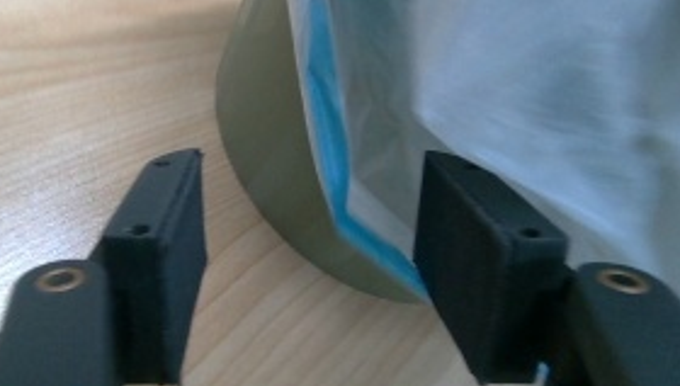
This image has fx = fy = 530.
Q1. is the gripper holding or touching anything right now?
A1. maybe touching the translucent plastic, hard to tell

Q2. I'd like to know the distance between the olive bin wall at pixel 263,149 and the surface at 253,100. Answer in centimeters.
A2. 1.7cm

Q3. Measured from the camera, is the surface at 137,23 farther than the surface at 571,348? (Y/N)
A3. Y

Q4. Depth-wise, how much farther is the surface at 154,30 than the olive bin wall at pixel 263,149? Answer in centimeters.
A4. 3.3cm

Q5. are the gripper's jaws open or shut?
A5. open

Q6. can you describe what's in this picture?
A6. a black two-fingered gripper is over a light wood-grain surface, next to a rounded olive-colored object and some translucent whitish plastic with a blue strip along it.

